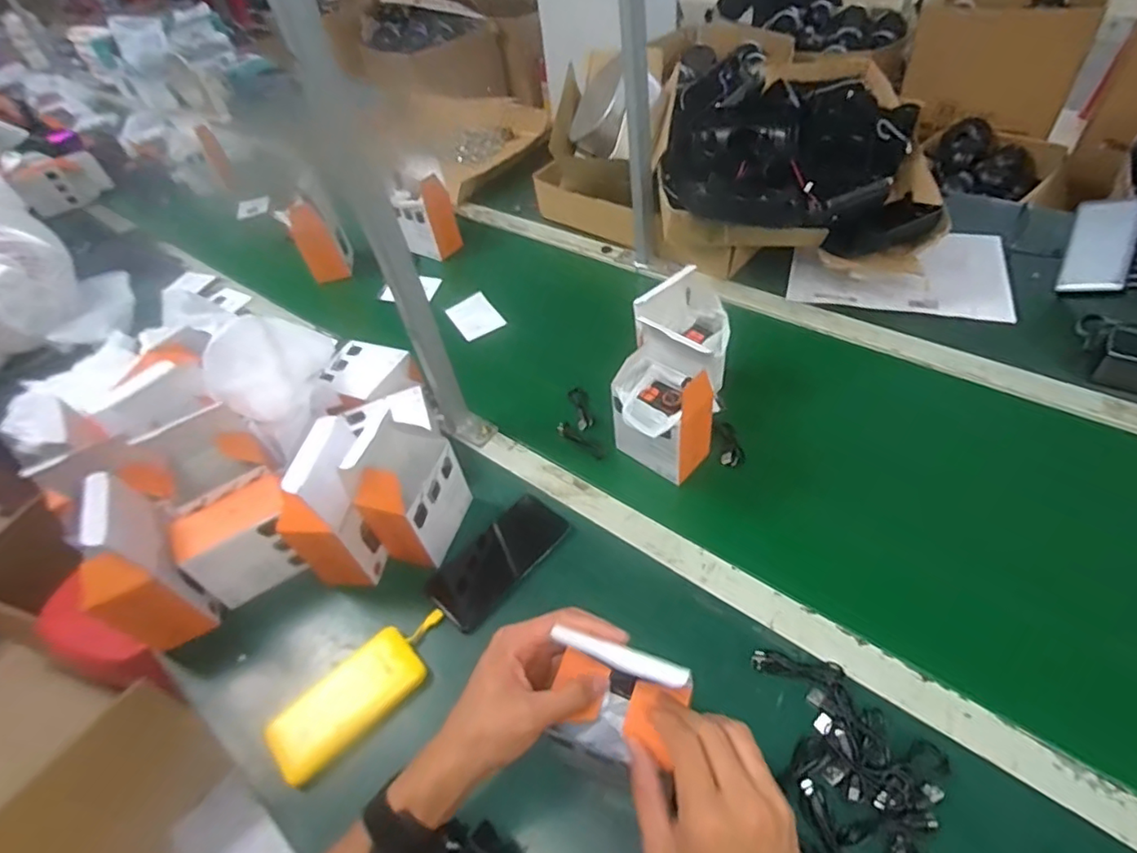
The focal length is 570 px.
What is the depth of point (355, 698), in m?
0.530
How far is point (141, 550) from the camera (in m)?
0.538
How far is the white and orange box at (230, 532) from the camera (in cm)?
61.4
